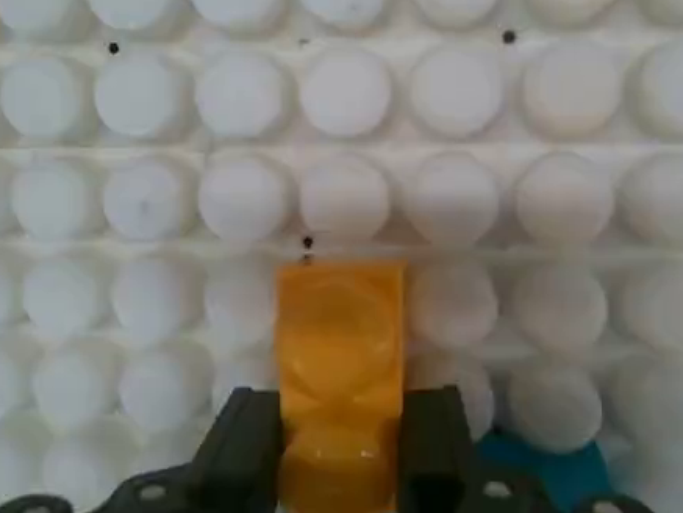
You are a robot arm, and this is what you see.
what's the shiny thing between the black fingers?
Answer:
An orange studded block
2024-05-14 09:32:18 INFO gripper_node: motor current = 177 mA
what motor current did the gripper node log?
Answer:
It logged a motor current of 177 mA.
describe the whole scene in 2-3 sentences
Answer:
Most of the view is a white surface with rows of rounded studs and a few small dark holes. At the bottom, two black gripper fingers sit on either side of a shiny orange block with round studs. A patch of blue is partly visible near the lower right.
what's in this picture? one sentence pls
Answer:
A wrist-camera view of black gripper fingers around an orange block, in front of a white surface covered in rows of round bumps.
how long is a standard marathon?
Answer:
About 42.2 km
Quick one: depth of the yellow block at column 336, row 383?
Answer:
13 cm
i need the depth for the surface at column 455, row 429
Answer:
12 cm
